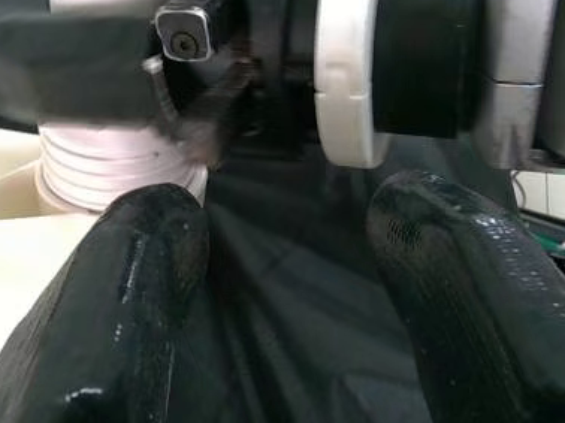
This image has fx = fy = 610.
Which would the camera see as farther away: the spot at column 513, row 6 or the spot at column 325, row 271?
The spot at column 325, row 271.
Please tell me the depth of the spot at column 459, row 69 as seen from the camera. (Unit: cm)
11.1 cm.
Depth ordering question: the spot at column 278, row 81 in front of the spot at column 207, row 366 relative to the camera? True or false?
True.
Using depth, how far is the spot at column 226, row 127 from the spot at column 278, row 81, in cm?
1.5 cm.
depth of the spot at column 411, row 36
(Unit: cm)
11.0 cm.
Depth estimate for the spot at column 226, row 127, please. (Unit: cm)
12.6 cm.
